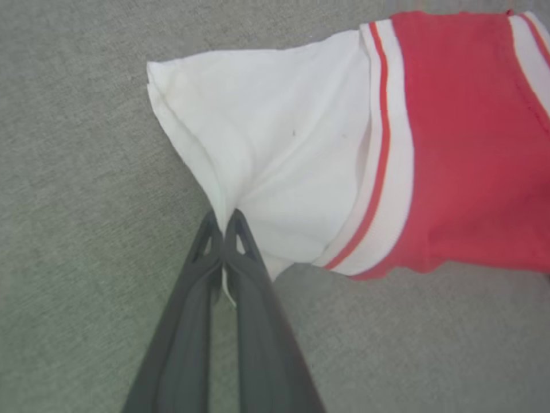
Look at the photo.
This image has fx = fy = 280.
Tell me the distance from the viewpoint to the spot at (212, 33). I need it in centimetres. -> I'd estimate 14.9 cm.
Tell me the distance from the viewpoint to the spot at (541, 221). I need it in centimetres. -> I'd estimate 16.7 cm.
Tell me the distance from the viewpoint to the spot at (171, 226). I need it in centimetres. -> I'd estimate 12.8 cm.
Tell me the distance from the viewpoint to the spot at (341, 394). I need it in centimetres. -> I'd estimate 14.2 cm.
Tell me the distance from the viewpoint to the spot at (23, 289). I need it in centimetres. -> I'd estimate 10.8 cm.
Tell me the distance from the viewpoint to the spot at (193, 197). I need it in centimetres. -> I'd estimate 13.2 cm.
